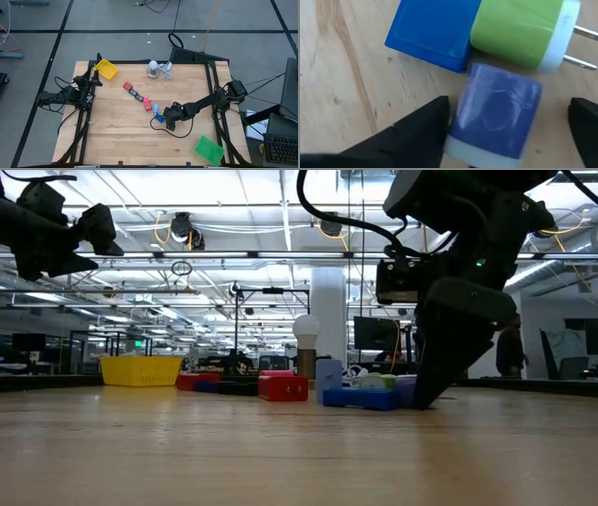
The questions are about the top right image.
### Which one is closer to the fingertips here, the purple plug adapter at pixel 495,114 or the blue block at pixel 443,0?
the purple plug adapter

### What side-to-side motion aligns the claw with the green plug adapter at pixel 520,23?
right: 0.3 cm

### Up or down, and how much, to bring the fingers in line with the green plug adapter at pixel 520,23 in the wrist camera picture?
up: 3.9 cm

